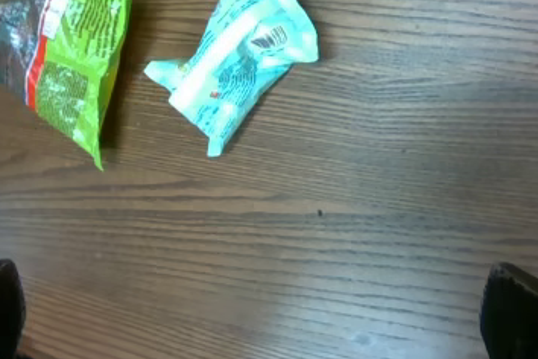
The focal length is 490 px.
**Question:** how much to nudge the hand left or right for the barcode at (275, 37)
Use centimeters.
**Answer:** Right 1.6cm.

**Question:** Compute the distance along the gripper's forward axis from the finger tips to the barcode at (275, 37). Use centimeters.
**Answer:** 23.6cm.

